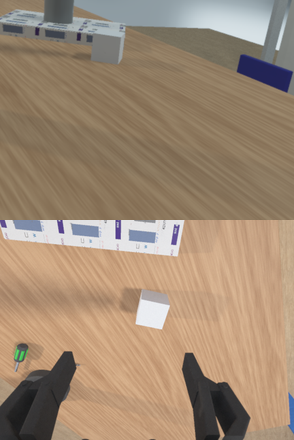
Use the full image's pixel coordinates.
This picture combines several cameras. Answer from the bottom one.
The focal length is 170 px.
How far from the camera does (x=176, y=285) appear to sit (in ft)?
0.81

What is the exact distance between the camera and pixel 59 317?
0.28m

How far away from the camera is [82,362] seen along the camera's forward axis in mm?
332

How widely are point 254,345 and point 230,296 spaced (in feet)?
0.37

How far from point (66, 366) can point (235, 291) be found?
9.40 inches

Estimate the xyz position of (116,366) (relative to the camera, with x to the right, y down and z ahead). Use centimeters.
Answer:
(-5.9, 7.1, 33.7)

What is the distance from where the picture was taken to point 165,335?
295 mm

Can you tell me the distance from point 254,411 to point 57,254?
509 millimetres

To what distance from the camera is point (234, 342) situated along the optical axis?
30.2 centimetres

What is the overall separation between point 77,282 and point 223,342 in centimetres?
25.3

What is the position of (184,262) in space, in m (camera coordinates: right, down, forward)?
(0.050, -0.089, 0.230)

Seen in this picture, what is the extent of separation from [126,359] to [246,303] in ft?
0.72

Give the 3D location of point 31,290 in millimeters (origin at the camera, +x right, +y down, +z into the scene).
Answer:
(-172, -59, 252)

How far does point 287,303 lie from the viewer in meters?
1.14

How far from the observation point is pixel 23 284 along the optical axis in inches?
9.75

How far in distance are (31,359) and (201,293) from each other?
13.00 inches

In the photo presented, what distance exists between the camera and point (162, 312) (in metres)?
0.23

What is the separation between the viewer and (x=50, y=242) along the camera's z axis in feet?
0.65

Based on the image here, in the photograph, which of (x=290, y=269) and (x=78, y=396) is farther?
(x=290, y=269)
